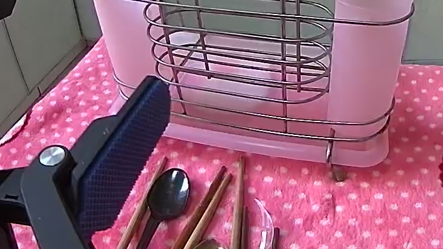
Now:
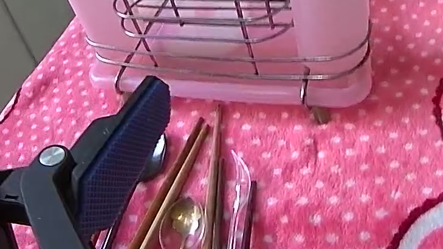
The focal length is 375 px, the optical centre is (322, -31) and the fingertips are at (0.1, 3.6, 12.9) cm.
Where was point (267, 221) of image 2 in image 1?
out of view
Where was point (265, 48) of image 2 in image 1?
[296, 109]
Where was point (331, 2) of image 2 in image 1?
[367, 75]
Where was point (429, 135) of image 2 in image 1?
[436, 196]
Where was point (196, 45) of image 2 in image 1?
[229, 99]
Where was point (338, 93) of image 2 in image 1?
[359, 154]
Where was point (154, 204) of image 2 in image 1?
[177, 244]
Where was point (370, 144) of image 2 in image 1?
[384, 202]
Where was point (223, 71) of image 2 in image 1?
[251, 126]
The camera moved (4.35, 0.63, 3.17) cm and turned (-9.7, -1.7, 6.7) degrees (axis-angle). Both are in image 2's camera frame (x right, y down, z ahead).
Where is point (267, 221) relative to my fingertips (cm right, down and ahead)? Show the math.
In image 1: out of view, so can't triangulate
Estimated depth ≈ 21.3 cm
Right of the camera ≈ -3.8 cm
Down from the camera ≈ 17.3 cm
From the fingertips = (right, down, depth) - fingertips = (-3.8, 17.3, 21.3) - (0.1, 3.6, 12.9) = (-3.9, 13.7, 8.4) cm
Between the fingers? no
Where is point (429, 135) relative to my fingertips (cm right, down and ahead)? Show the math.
In image 1: (436, 196)
Lens distortion: too large to triangulate
Estimated depth ≈ 26.6 cm
Right of the camera ≈ 8.4 cm
Down from the camera ≈ 13.1 cm
From the fingertips = (right, down, depth) - fingertips = (8.4, 13.1, 26.6) - (0.1, 3.6, 12.9) = (8.3, 9.5, 13.7) cm
Between the fingers? no
